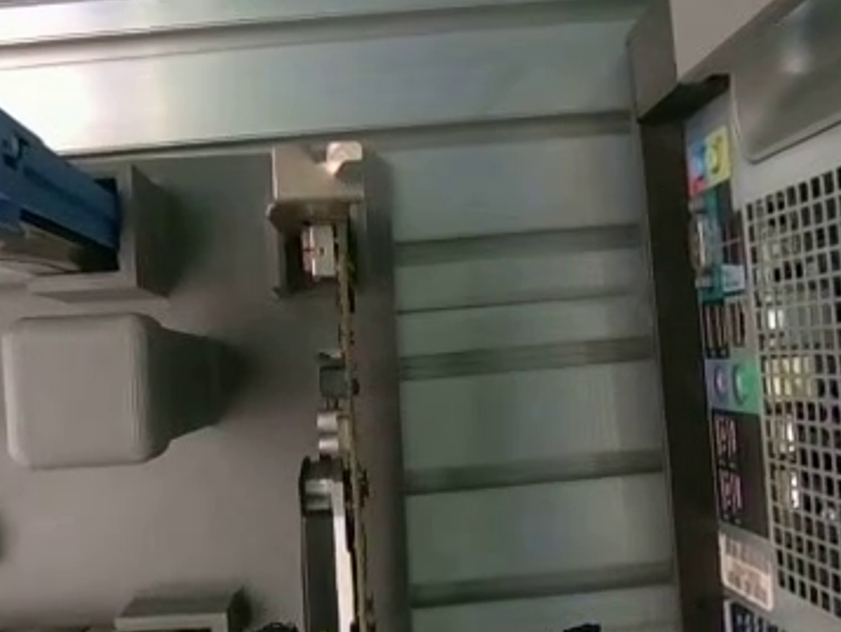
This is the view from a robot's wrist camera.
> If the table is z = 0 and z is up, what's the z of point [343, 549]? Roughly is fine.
3 inches.
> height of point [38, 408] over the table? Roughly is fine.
6 inches.
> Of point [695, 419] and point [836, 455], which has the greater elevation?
Point [836, 455].
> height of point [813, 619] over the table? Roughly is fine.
3 inches.
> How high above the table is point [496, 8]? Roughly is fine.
0 inches.
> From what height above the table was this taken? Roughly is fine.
13 inches.
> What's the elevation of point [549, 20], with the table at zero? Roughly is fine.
0 inches.
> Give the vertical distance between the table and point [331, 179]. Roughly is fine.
5 inches.
